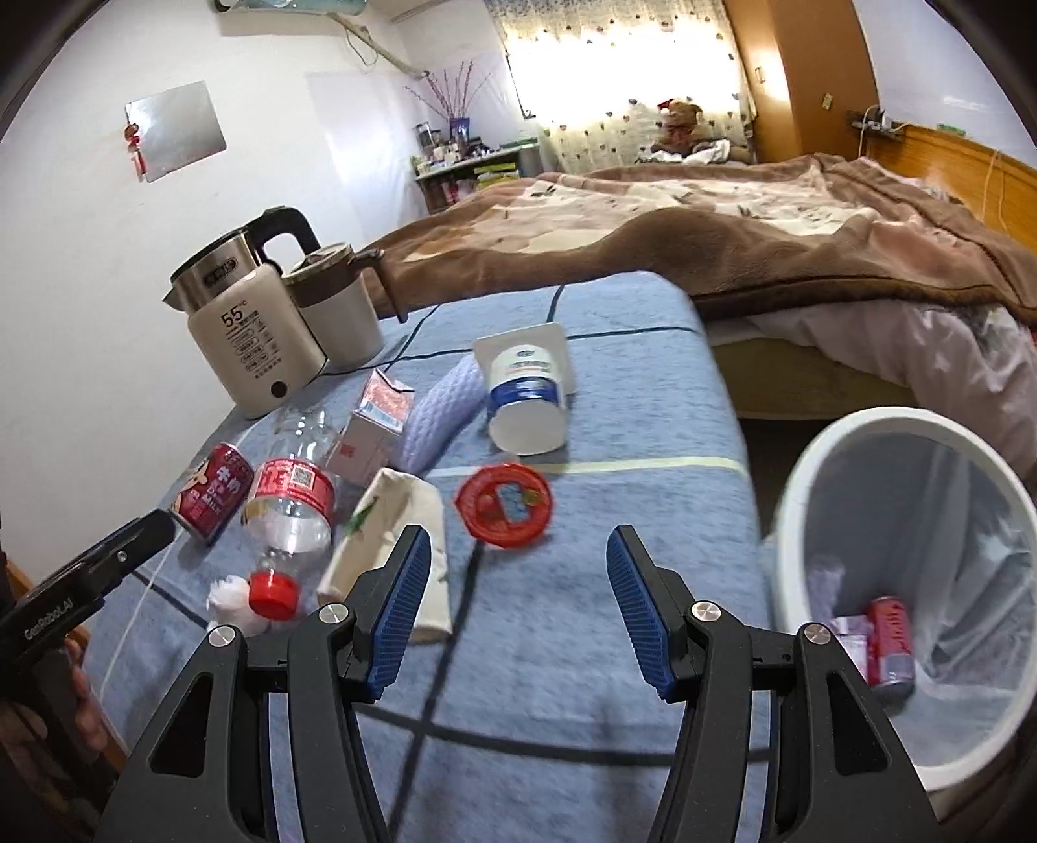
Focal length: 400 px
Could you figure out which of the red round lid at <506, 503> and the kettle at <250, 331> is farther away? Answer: The kettle is the more distant one.
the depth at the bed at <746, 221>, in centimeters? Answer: Close to 53.2 cm.
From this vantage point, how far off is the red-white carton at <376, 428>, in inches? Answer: The red-white carton at <376, 428> sits about 9.0 in away.
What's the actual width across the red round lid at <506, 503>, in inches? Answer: roughly 1.8 in
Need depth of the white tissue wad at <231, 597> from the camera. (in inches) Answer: 6.9 in or so.
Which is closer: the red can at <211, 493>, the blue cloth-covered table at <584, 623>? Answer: The blue cloth-covered table is the nearer one.
